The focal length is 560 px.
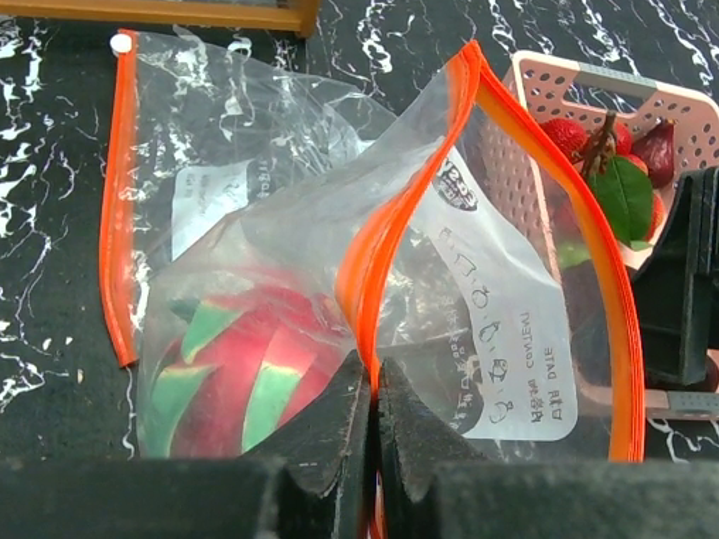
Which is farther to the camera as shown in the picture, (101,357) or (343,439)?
(101,357)

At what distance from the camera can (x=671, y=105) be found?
19.46 inches

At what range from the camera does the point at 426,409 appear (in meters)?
0.100

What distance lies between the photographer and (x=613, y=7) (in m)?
0.686

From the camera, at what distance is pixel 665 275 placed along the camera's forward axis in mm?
268

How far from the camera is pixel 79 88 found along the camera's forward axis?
1.407 ft

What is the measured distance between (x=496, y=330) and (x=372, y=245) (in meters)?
0.090

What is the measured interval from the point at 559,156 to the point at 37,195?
1.122ft

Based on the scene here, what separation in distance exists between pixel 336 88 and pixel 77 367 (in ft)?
1.017

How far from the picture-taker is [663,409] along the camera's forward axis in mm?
321

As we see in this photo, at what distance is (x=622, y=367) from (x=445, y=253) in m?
0.075

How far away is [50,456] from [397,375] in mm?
267

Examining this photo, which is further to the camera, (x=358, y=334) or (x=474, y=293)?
(x=474, y=293)

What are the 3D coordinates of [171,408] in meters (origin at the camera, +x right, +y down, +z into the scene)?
(-0.089, 0.066, 0.264)

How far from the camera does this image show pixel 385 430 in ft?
0.300

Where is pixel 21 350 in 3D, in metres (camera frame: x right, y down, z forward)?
(-0.198, 0.047, 0.328)

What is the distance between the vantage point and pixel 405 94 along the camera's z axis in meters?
0.517

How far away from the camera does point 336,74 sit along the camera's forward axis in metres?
0.507

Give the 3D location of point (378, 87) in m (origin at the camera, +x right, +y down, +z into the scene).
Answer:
(0.018, -0.165, 0.512)

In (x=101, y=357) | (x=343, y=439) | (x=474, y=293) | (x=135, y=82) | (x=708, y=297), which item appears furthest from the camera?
(x=135, y=82)

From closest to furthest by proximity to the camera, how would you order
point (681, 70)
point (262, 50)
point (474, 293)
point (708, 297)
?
point (474, 293) < point (708, 297) < point (262, 50) < point (681, 70)

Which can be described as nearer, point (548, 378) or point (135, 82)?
point (548, 378)
